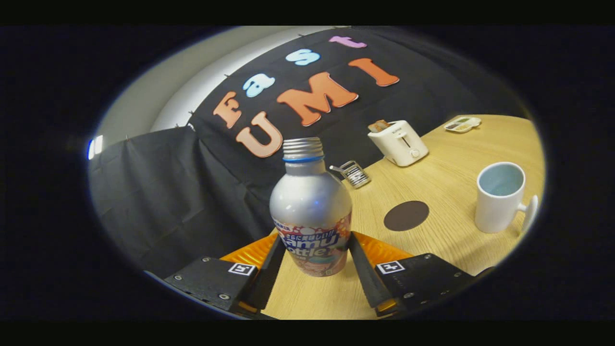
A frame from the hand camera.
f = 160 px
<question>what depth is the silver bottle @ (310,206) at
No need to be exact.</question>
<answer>About 10 centimeters from the camera.</answer>
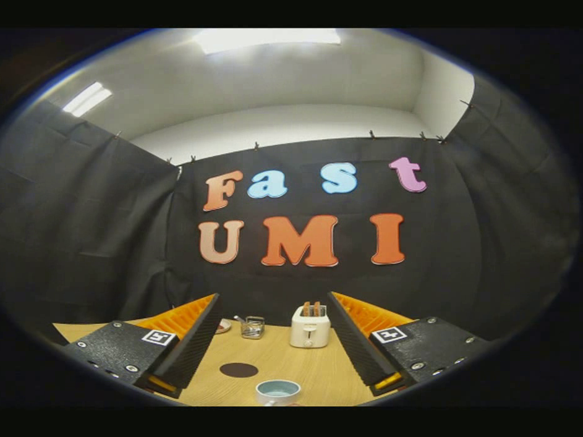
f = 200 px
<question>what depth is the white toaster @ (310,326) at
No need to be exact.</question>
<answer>About 63 centimeters from the camera.</answer>
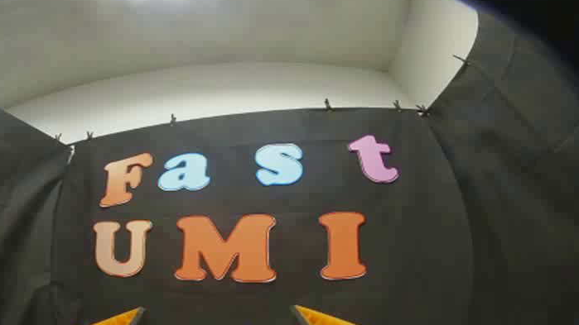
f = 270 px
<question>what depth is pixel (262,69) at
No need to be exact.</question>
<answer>About 197 centimeters from the camera.</answer>
